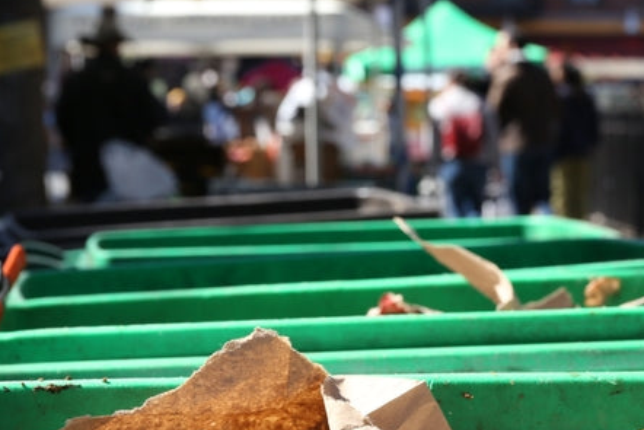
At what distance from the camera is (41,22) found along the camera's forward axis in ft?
39.3

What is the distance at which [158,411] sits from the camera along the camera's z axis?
6.77ft

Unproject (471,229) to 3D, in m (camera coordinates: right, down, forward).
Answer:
(0.45, 0.04, 5.13)

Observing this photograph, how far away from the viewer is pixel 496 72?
1539cm

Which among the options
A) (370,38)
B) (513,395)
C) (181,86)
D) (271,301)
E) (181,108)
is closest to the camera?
(513,395)

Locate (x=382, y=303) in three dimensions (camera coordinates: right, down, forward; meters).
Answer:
(0.12, 0.18, 3.42)

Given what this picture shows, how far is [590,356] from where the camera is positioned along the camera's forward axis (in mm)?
2936

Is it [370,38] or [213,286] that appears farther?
[370,38]

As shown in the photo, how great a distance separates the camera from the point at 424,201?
690 cm

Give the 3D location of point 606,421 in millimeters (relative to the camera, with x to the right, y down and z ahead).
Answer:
(385, 280, 2299)

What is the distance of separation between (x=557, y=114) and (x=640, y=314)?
41.6 feet

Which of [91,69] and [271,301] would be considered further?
[91,69]

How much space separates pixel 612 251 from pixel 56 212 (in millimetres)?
2610

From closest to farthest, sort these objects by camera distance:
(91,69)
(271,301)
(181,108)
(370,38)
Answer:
(271,301)
(91,69)
(370,38)
(181,108)

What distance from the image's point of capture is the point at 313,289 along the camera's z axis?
358 centimetres

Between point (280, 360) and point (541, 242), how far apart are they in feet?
8.20

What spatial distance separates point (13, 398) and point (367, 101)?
32614 millimetres

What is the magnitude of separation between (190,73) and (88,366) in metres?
52.8

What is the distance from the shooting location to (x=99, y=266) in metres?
4.41

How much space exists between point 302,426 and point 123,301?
55.6 inches

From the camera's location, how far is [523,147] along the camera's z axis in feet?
50.6

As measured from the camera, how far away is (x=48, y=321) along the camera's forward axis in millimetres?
3495

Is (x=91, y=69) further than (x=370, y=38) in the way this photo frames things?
No
